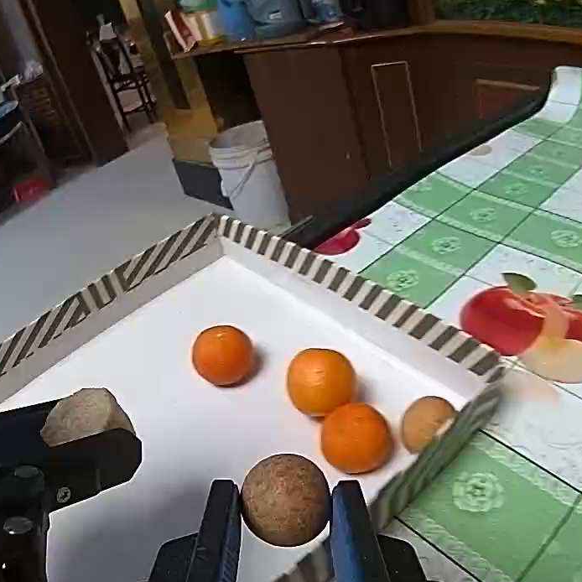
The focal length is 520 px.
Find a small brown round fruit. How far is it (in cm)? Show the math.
Pixel: (287, 499)
Edge pixels: (285, 454), (285, 546)
Size in the image = 546 - 454 = 92 px
Real size ≈ 2.2 cm
Depth = focal length * real size / size in the image = 520 * 2.2 / 92 = 12.4 cm
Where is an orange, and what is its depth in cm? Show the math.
Pixel: (319, 378)
Edge pixels: (286, 382), (355, 382)
Size in the image = 355 - 286 = 69 px
Real size ≈ 3.1 cm
Depth = focal length * real size / size in the image = 520 * 3.1 / 69 = 23.4 cm
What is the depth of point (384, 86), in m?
1.287
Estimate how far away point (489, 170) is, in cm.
40.7
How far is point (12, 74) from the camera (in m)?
3.664
